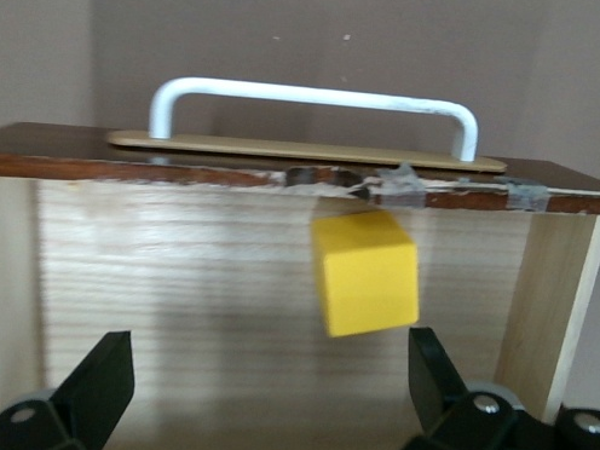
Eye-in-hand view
| the yellow block depth (from camera) (centimetres) | 22.9 |
| in-hand camera vertical offset from the gripper axis to the white handle (centimetres; use signs: + is down) | -7.2 |
| claw alignment to the yellow block (centimetres; count left and down as positive) | -4.2, -0.8 |
| fingertip approach offset of the white handle (centimetres) | 6.8 |
